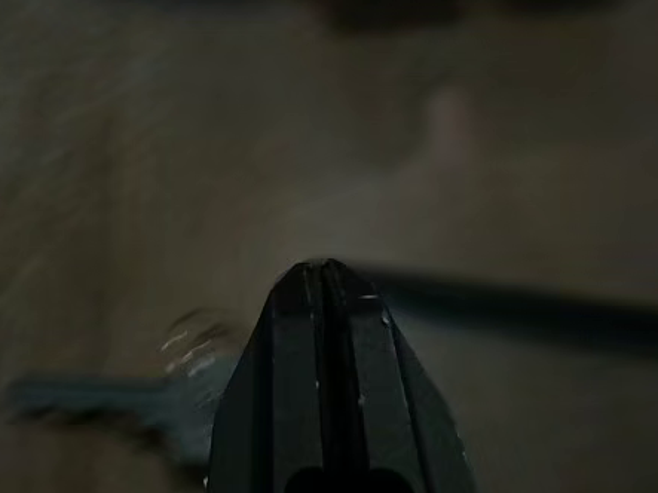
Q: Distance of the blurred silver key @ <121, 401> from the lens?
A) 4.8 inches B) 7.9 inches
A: A
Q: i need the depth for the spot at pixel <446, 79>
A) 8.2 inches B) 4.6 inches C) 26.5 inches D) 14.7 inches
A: A
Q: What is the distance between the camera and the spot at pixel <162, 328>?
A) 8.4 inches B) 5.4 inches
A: B
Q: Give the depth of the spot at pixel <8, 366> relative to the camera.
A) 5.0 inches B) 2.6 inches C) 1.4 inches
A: A
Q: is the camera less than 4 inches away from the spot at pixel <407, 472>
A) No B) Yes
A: B
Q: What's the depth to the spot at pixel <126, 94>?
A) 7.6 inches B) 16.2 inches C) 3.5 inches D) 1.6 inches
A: A
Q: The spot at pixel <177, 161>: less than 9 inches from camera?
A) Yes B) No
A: A
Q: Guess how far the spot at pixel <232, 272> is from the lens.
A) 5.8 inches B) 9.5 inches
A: A
